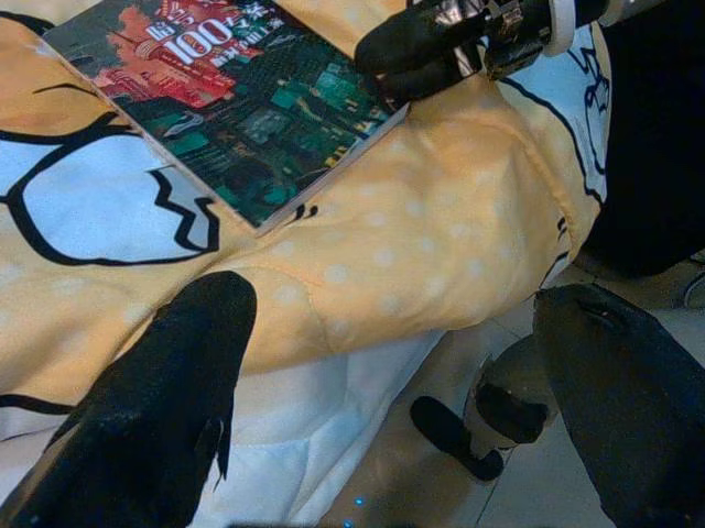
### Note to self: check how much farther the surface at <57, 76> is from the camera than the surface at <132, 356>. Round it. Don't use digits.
Eight inches.

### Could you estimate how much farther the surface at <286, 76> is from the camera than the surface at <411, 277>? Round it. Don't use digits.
Two inches.

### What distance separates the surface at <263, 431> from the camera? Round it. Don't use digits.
Nine inches.

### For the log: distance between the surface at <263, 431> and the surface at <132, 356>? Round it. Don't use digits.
Seven inches.

